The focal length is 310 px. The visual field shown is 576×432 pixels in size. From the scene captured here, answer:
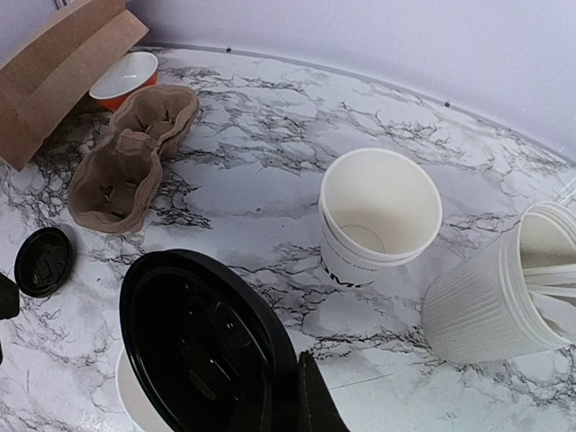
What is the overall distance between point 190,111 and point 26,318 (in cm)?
32.8

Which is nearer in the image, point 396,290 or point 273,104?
point 396,290

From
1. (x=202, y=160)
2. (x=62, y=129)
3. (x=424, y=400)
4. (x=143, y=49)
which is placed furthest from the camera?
(x=143, y=49)

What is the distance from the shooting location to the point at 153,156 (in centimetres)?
31.1

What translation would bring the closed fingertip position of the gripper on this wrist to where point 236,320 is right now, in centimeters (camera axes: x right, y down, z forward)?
(-1.6, -1.6, 0.4)

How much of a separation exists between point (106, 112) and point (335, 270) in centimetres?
42.9

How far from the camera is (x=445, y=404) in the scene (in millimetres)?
237

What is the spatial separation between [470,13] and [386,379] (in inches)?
18.94

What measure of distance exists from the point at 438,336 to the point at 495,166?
11.14 inches

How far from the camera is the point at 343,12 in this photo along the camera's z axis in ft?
1.330

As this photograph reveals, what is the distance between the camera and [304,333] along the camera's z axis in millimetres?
279

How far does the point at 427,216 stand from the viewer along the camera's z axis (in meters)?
0.209

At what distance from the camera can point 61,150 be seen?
0.399 m

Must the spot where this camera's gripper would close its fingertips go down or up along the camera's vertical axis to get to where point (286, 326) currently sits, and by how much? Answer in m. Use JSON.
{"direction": "down", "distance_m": 0.056}

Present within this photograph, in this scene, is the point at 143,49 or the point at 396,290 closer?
the point at 396,290

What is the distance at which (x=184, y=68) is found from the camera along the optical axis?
0.481 m

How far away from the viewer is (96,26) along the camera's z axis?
35.6 centimetres

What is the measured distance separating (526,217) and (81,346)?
1.395 ft

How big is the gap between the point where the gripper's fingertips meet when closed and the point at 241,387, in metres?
0.027

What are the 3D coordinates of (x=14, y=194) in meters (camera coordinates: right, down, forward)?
(-0.415, -0.029, 0.360)

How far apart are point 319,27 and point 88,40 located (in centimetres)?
36.6

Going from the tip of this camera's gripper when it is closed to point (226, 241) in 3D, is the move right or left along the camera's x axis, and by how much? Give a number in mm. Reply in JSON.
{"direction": "left", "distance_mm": 59}

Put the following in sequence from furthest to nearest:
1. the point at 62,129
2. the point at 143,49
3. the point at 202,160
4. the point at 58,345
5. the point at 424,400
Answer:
the point at 143,49 > the point at 62,129 > the point at 202,160 > the point at 58,345 > the point at 424,400

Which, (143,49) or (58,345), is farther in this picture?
(143,49)

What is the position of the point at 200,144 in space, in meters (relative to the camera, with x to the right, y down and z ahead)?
(-0.106, -0.091, 0.394)

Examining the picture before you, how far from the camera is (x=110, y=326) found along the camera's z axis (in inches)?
10.90

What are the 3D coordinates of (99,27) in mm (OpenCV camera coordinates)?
(-279, -286, 362)
